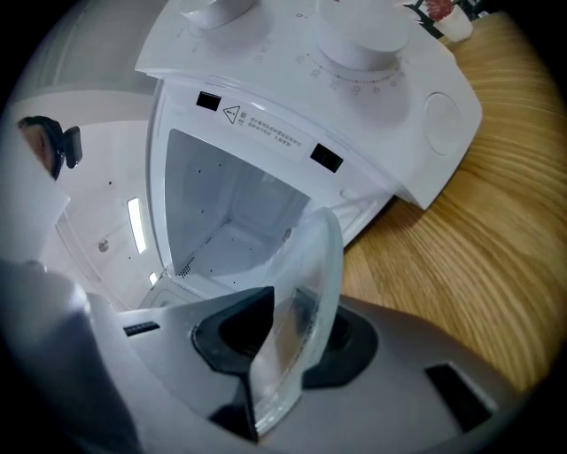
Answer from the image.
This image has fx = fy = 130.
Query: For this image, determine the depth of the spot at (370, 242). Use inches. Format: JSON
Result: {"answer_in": 4.8}
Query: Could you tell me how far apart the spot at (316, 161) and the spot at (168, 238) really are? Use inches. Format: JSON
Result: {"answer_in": 8.7}
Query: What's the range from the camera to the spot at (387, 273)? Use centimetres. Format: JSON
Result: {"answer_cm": 8.9}
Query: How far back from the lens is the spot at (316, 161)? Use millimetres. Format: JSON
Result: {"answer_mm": 89}
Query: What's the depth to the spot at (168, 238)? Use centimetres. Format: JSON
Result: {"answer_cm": 16.1}
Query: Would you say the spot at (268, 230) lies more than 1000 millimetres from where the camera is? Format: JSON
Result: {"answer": false}
